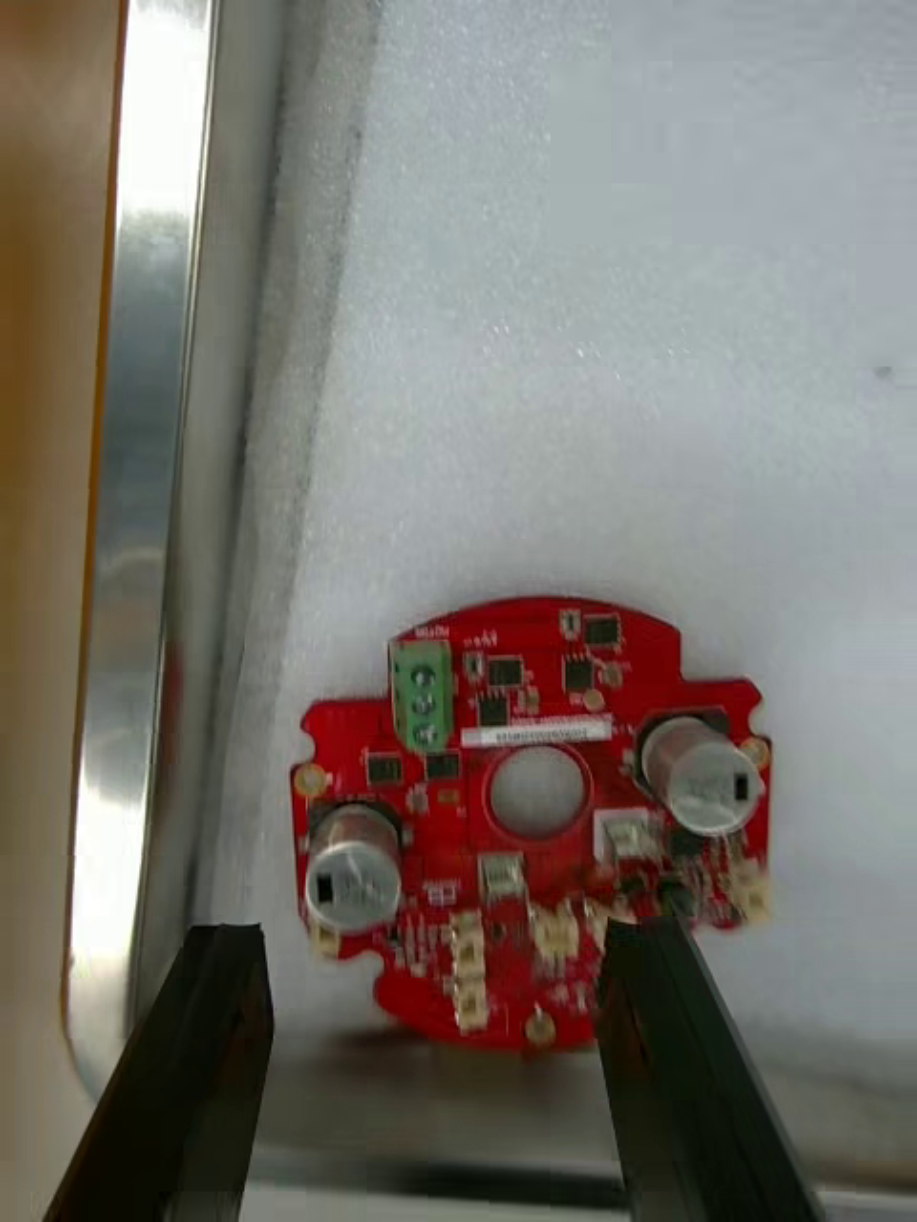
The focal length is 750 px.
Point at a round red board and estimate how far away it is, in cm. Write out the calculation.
Position in the image: (554, 711)
Edge pixels: (293, 824), (768, 824)
Size in pixels = 768 - 293 = 475 px
Actual size ≈ 9.2 cm
Depth = focal length × actual size / size in pixels = 750 × 9.2 / 475 = 14.5 cm
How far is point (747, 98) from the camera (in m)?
0.117
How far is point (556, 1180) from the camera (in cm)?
14.7
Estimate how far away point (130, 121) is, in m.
0.090
